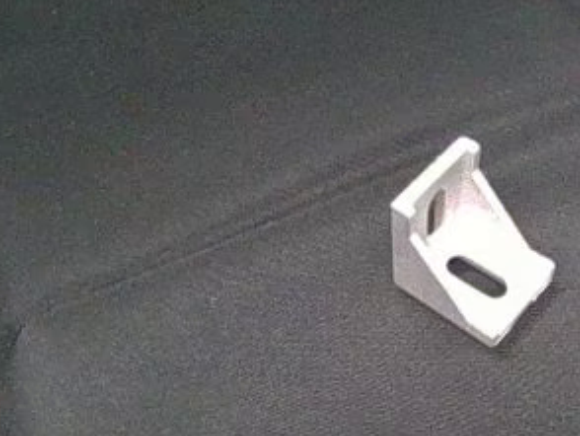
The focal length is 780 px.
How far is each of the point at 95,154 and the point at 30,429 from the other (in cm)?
11.3

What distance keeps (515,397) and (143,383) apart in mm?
115

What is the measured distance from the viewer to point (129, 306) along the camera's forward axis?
26.1 cm

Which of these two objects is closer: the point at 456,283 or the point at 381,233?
the point at 456,283

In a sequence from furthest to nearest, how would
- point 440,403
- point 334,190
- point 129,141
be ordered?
point 129,141 > point 334,190 > point 440,403

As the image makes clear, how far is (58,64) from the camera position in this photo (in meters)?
0.344

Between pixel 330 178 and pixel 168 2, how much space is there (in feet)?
0.428

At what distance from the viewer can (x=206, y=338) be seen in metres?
0.250

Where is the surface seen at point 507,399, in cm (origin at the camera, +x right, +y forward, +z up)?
(6.5, 22.4, -5.4)

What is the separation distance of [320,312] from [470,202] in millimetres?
59

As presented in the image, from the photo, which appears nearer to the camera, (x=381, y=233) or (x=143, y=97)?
(x=381, y=233)

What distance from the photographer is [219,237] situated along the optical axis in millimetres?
276

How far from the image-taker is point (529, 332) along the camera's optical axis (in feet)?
0.779

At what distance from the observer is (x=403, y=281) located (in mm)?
244

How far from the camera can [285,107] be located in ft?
1.029

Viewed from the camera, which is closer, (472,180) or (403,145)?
(472,180)

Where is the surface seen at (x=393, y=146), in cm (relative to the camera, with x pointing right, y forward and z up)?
(3.9, 29.4, 2.6)

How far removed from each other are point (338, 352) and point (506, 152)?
0.103m

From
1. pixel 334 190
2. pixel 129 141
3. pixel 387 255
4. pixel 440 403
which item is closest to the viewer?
pixel 440 403

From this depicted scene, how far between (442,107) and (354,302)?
0.314 feet

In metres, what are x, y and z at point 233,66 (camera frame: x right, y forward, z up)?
(-0.023, 0.332, 0.062)

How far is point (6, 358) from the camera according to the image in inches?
10.16

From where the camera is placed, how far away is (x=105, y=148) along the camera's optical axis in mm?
310
